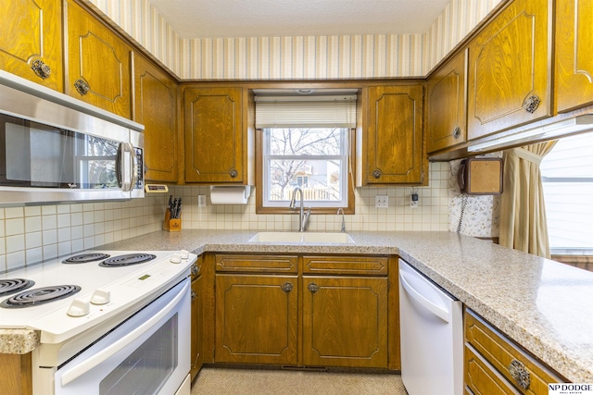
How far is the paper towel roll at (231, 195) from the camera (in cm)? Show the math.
Opposite edges: (210, 195), (251, 195)
Physical span ≈ 33.0 cm
Span in the image = 251 − 210 = 41 px
Focal length ≈ 280 px
Depth = focal length × physical span ÷ span in the image = 280 × 33.0 ÷ 41 = 225.4 cm
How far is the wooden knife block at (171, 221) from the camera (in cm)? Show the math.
Opposite edges: (168, 208), (168, 231)
Physical span ≈ 19.1 cm
Span in the image = 231 − 208 = 23 px
Depth = focal length × physical span ÷ span in the image = 280 × 19.1 ÷ 23 = 232.5 cm
